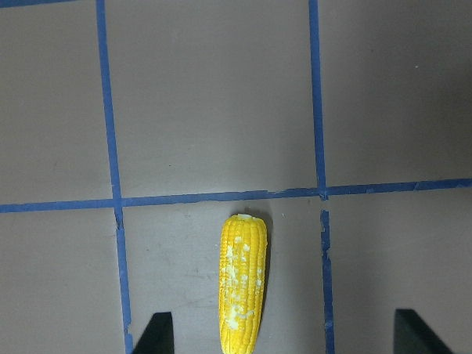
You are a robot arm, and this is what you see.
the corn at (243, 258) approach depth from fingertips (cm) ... 21.1
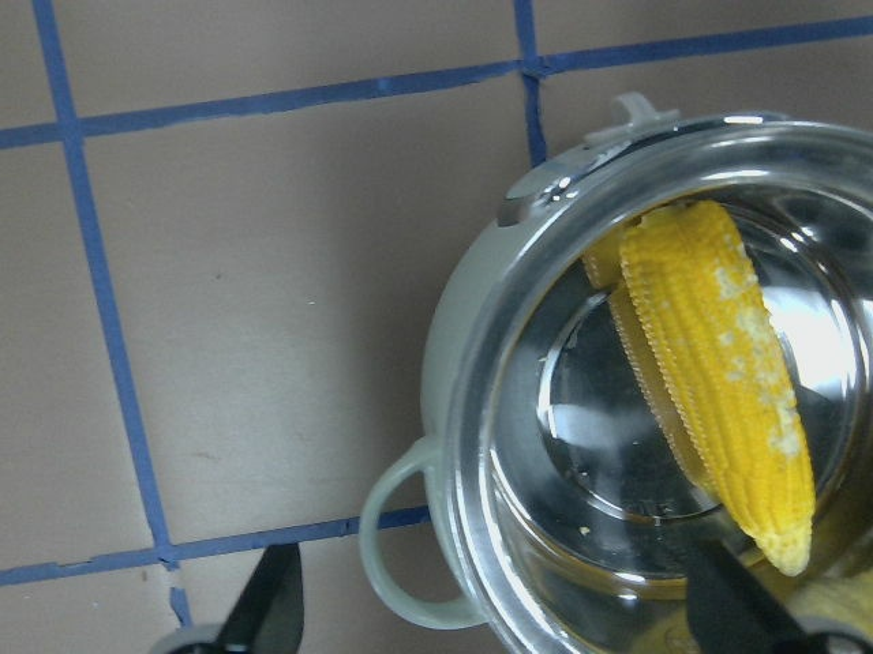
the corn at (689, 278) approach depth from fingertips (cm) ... 12.0
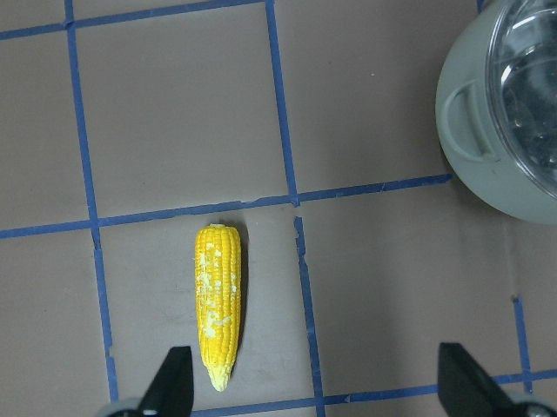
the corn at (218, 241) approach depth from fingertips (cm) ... 26.8
